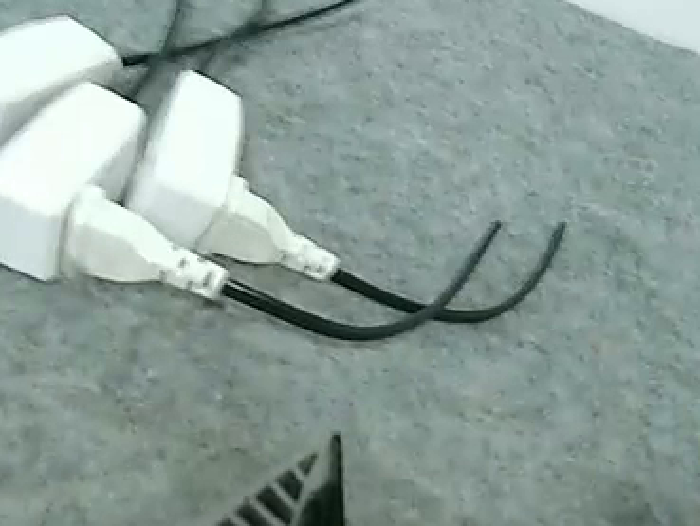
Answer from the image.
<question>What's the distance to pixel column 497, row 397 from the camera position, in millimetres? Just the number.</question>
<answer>223</answer>
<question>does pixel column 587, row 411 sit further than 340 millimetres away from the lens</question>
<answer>No.</answer>
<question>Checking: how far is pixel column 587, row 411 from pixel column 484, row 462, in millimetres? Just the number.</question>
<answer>40</answer>
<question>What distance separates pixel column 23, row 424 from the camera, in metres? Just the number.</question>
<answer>0.176</answer>
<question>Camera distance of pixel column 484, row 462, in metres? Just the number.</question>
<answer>0.209</answer>
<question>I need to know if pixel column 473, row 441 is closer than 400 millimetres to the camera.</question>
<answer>Yes.</answer>
